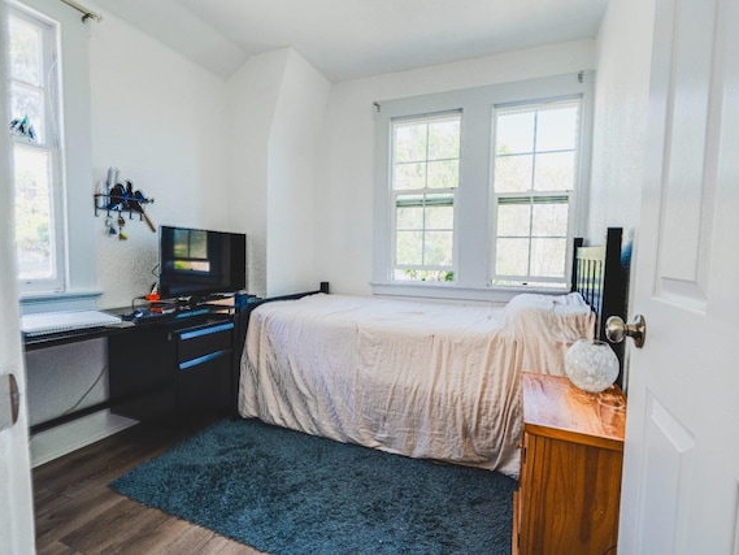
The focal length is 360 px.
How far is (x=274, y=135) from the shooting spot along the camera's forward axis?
3.07 meters

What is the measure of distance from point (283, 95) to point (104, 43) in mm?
1186

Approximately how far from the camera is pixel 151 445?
2244 mm

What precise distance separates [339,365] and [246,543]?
101 cm

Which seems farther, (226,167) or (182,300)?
(226,167)

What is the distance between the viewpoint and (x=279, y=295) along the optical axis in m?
3.21

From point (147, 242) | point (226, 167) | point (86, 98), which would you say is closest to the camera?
point (86, 98)

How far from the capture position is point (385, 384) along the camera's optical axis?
7.05ft

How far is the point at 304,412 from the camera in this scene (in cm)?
239

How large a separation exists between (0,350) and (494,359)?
1.92 metres

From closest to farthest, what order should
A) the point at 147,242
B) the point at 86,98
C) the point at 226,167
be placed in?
the point at 86,98
the point at 147,242
the point at 226,167

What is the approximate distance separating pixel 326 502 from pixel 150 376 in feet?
4.26

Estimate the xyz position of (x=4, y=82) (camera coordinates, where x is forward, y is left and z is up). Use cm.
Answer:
(38, 38, 20)

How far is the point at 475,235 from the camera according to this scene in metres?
3.02

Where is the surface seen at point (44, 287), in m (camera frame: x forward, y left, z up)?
(2.04, 1.80, -0.06)

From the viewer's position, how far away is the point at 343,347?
89.9 inches

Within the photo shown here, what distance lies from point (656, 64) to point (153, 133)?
113 inches

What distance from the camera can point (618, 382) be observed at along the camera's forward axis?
1493 mm

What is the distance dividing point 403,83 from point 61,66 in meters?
2.42

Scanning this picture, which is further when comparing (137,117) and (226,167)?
(226,167)

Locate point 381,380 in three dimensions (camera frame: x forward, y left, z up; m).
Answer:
(2.16, -0.07, -0.62)

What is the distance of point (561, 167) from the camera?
9.21 ft

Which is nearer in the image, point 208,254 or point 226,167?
point 208,254
